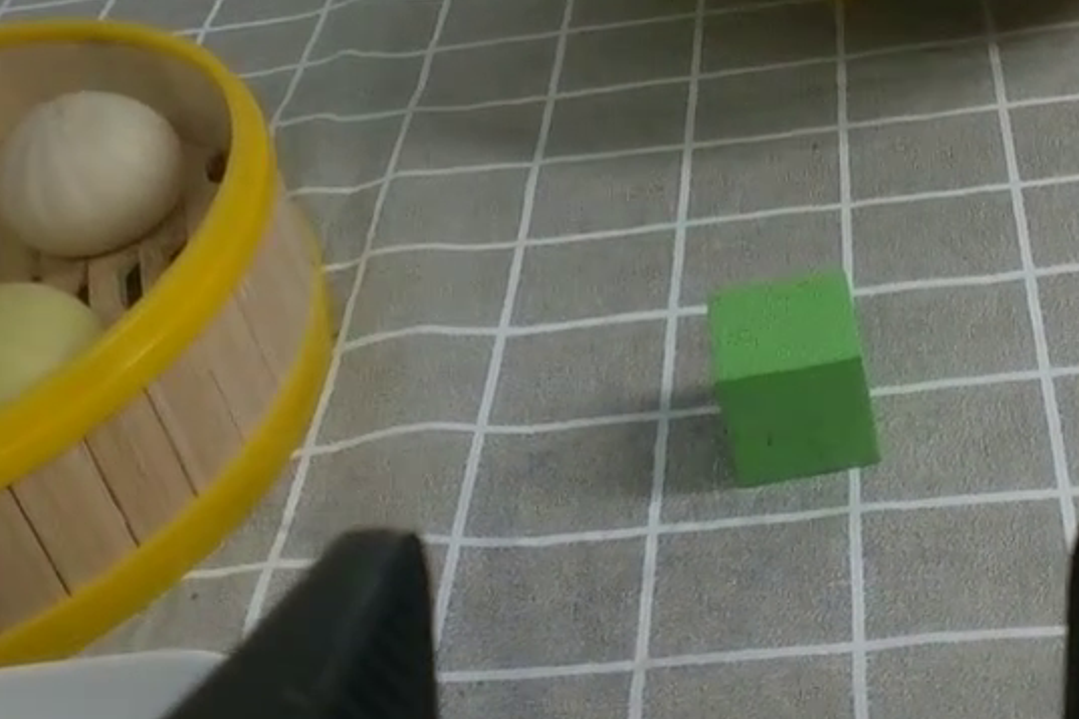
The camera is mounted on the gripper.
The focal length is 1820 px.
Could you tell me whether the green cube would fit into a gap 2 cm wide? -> No
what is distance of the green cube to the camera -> 41.9 cm
